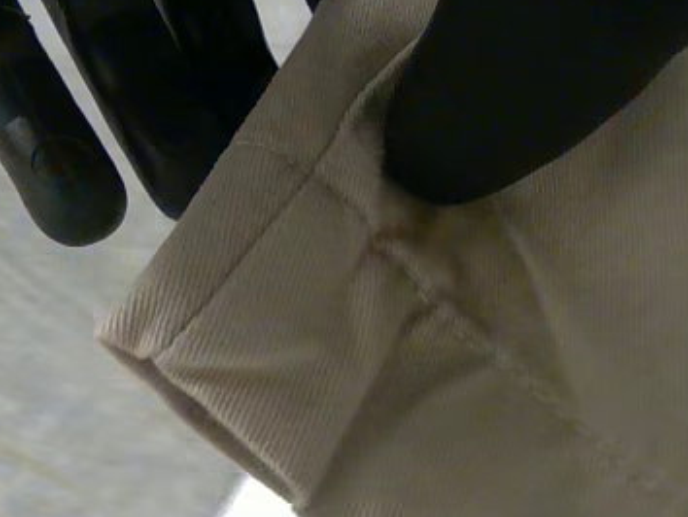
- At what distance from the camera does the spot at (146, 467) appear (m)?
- About 0.544 metres
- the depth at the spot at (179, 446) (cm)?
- About 55.8 centimetres
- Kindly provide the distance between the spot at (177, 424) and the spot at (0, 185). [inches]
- About 8.6 inches
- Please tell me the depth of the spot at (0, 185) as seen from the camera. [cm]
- About 53.4 centimetres
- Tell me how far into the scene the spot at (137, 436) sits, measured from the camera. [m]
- About 0.545 metres
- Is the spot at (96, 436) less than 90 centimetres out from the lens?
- Yes
